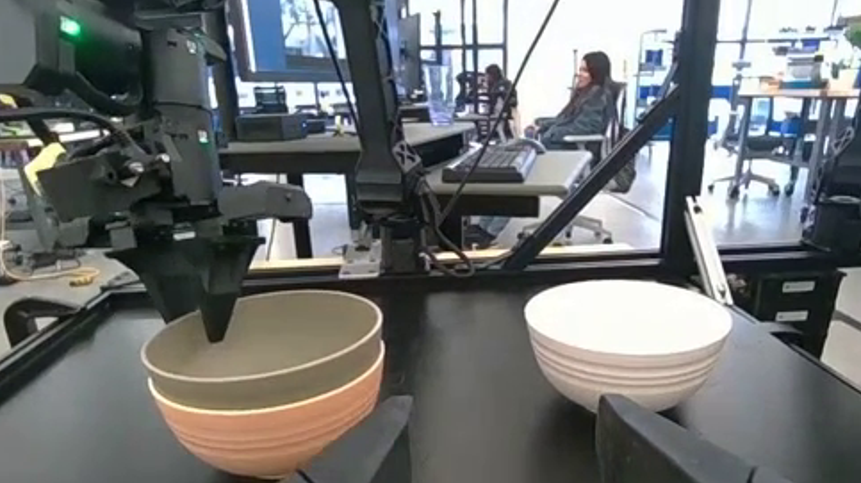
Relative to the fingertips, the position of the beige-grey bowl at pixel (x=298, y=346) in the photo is higher.
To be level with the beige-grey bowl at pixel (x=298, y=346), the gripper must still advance 316 mm.
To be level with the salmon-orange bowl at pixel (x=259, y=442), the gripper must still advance 191 mm.
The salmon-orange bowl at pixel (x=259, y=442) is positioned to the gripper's left.
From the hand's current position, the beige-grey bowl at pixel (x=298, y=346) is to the left.
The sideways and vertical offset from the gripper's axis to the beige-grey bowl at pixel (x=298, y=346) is 133 mm left and 113 mm down.
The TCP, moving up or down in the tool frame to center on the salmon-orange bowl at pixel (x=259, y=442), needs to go 122 mm down.
